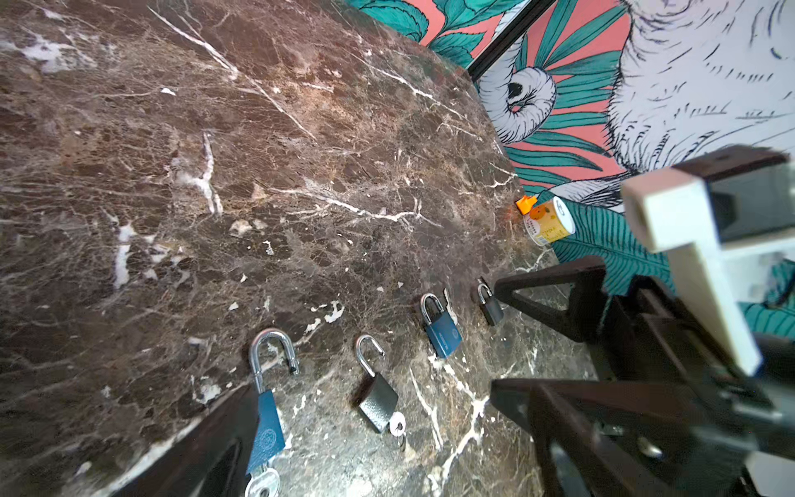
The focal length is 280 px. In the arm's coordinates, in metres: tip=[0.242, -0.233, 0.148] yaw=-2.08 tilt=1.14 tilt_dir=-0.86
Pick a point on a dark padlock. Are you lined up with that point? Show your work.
Dark padlock: at (495, 313)
Going straight down, the gripper lands at: (269, 413)
Gap right in the image ≈ 0.270 m
Gap up in the image ≈ 0.109 m
Image right, in the arm's axes = (cos(yaw), sin(yaw)) = (cos(-2.08), sin(-2.08)) = (-0.487, -0.873)
Image up, in the arm's axes = (-sin(yaw), cos(yaw)) = (0.873, -0.487)
Move = gap right * image right + gap up * image up = 0.270 * (-0.487, -0.873) + 0.109 * (0.873, -0.487) = (-0.036, -0.289) m
Target = tip + move = (0.242, -0.233) + (-0.036, -0.289) = (0.206, -0.522) m
Distance to move = sqrt((-0.036)^2 + (-0.289)^2) = 0.291 m
Lined up (within 0.02 m)? 0.291 >= 0.02, so no
